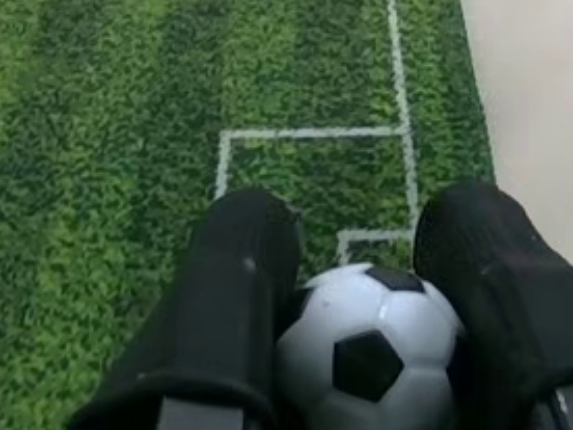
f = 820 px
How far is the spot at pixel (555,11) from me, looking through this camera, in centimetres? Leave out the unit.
14.9
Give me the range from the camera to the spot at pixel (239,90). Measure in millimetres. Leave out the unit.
142
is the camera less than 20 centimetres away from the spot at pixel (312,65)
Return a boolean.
true
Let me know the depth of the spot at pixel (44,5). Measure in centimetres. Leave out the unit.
16.3
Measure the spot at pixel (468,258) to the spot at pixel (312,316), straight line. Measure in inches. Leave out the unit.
0.6
